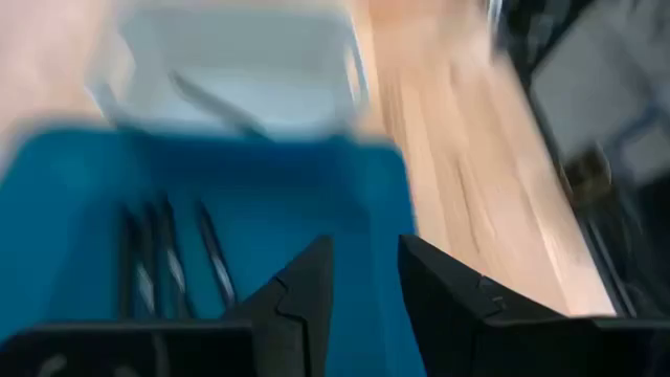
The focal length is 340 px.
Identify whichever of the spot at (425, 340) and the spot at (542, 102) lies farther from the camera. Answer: spot at (542, 102)
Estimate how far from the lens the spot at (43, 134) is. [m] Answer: 0.221
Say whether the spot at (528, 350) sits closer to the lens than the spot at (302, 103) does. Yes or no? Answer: Yes
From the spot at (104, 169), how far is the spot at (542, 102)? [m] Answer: 0.506
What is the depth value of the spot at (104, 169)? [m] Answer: 0.244
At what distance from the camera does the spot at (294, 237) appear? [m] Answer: 0.289
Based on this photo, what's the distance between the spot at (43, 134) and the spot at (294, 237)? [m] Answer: 0.188
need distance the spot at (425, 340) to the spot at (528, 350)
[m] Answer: 0.041
